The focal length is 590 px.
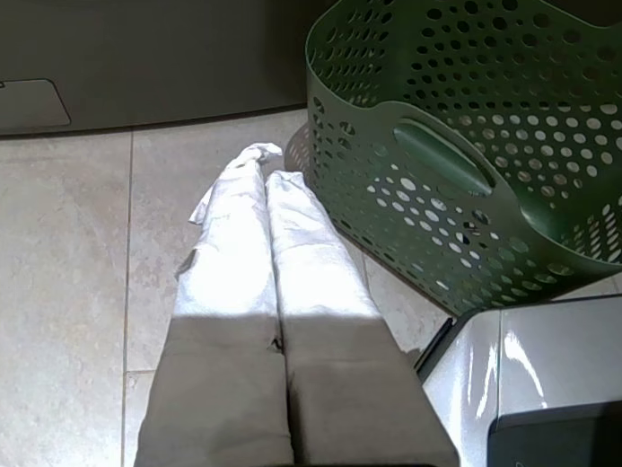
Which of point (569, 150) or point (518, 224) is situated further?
point (569, 150)

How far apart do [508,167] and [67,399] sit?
0.673 metres

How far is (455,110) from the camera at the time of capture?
0.861m

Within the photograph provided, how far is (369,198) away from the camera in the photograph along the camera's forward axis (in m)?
0.694

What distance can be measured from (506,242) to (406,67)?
35.7cm

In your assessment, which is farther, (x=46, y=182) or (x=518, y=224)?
(x=46, y=182)

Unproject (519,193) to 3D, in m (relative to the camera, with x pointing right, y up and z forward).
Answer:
(0.287, 0.058, 0.885)

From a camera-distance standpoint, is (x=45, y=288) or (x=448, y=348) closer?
(x=448, y=348)

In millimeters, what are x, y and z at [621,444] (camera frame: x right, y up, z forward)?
(243, -167, 521)

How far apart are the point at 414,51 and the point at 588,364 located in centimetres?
45.2

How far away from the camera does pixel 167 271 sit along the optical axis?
804 millimetres

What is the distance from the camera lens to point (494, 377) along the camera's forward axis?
536mm

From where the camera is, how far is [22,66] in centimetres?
71.3

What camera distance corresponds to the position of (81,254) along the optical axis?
2.618ft

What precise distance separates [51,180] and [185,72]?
26.8 cm

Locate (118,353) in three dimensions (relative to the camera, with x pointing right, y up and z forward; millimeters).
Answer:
(-254, -158, 746)

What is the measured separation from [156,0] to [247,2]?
4.34 inches

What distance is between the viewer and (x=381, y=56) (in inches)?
31.85

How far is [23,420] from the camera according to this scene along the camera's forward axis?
699 millimetres

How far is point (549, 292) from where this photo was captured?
62.0 cm

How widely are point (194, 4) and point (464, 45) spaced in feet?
1.126
